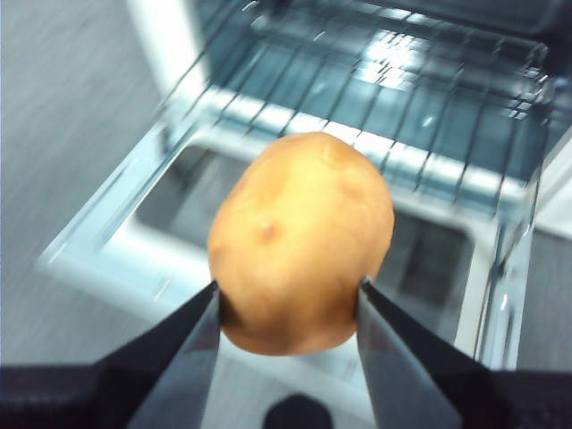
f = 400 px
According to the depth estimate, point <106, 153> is 355 mm from the camera.
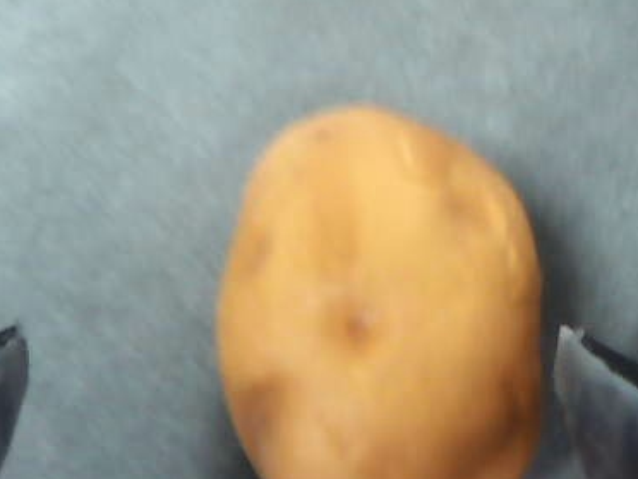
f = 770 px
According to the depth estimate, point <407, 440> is 120 mm from the camera.
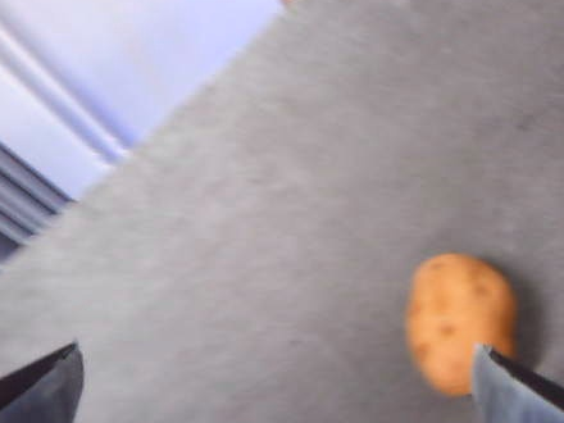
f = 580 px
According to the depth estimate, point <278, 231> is 480 mm from the camera.
